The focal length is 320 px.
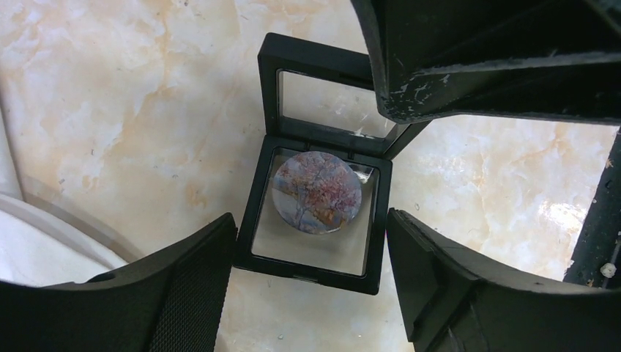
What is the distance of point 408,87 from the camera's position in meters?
0.091

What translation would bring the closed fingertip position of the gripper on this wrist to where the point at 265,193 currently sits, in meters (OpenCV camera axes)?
(-0.025, -0.010, 0.011)

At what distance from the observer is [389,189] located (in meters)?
0.164

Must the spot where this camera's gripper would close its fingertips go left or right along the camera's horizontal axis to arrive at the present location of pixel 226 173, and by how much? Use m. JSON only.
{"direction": "left", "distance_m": 0.049}

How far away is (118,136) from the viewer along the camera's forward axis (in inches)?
6.82

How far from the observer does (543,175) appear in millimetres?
182

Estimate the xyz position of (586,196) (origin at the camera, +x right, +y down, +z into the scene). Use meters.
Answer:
(0.158, 0.012, 0.182)

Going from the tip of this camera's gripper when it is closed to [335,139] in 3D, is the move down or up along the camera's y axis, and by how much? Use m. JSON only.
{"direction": "up", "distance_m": 0.038}

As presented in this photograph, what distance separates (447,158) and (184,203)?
15.0 cm

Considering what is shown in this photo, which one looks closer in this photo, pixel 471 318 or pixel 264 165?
pixel 471 318

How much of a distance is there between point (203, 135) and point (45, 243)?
9.1 centimetres

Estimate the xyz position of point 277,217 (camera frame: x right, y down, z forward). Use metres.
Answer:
(-0.021, 0.023, 0.174)

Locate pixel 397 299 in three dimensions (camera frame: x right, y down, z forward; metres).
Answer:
(0.045, 0.068, 0.174)

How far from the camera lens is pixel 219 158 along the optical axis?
175 mm

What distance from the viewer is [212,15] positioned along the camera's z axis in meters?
0.181

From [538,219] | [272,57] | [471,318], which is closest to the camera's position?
[471,318]

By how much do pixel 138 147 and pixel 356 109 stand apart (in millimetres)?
123

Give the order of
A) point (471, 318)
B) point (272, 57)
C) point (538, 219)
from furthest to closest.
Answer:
point (538, 219) > point (272, 57) > point (471, 318)

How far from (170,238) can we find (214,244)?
3.00 inches

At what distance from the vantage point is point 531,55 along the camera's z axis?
56mm

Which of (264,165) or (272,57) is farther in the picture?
(264,165)

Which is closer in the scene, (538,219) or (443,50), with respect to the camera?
(443,50)

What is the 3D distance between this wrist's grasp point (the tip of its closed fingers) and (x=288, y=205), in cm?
1.4

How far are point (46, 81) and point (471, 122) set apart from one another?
0.241m

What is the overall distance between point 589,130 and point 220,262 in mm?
217

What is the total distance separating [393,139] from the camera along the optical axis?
0.494 feet

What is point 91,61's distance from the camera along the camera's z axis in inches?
6.92
